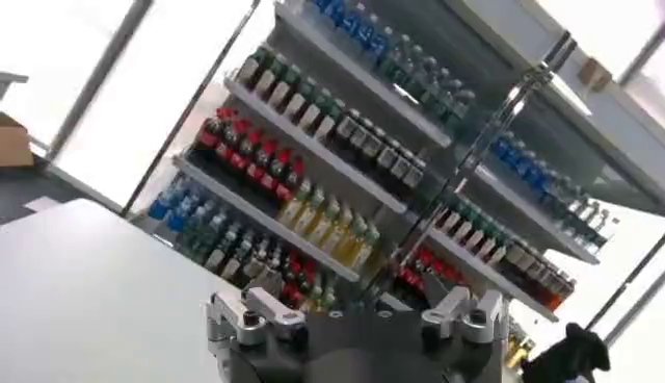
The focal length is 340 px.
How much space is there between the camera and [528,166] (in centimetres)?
156.9

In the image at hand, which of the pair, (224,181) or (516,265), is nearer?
(224,181)

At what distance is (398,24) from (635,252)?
2.255m

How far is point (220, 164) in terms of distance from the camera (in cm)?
137.5

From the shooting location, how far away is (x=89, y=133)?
6.059 ft

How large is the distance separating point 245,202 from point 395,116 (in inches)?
30.55

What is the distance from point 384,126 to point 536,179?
747mm

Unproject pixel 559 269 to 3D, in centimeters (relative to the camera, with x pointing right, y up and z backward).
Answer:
(110.7, -35.7, -166.6)

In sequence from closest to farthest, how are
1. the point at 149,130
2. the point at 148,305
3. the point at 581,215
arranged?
the point at 148,305, the point at 581,215, the point at 149,130

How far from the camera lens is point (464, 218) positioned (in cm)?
154.8

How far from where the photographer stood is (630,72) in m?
2.049

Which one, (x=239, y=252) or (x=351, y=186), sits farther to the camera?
(x=351, y=186)

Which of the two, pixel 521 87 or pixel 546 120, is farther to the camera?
pixel 546 120

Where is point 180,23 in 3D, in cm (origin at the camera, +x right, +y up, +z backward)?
(-80.1, 90.1, -178.0)

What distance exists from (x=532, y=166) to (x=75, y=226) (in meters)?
1.701

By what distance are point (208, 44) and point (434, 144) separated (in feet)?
4.200

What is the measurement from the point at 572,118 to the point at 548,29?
40.3cm

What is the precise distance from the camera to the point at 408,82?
4.744 feet

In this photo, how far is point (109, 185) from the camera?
191.3 cm

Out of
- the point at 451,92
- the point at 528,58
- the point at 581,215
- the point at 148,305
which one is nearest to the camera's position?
the point at 148,305

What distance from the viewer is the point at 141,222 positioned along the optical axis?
1.323 metres

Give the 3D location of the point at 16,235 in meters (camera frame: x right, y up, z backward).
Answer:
(-0.401, -0.050, -0.430)

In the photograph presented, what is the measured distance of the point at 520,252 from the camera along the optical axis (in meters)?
1.595
